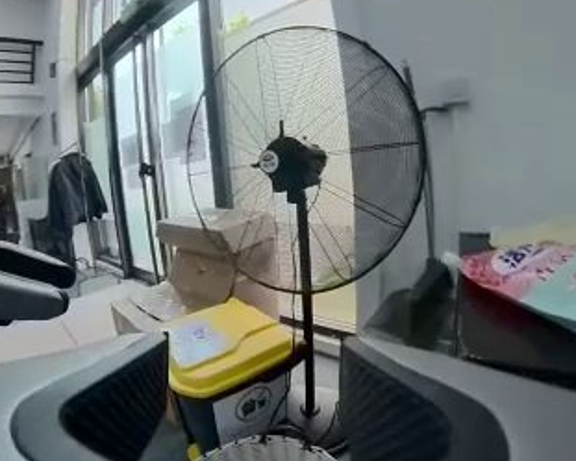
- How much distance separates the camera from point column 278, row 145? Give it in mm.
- Its depth is about 809 millimetres.
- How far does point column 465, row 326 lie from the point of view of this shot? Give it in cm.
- Depth: 28.9 centimetres.
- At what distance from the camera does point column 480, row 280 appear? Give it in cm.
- Approximately 35.2 centimetres.
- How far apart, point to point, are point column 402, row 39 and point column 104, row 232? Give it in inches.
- Just about 137.5 inches.
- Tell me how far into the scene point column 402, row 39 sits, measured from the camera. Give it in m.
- 0.804 metres.
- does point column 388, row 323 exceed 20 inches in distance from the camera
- Yes
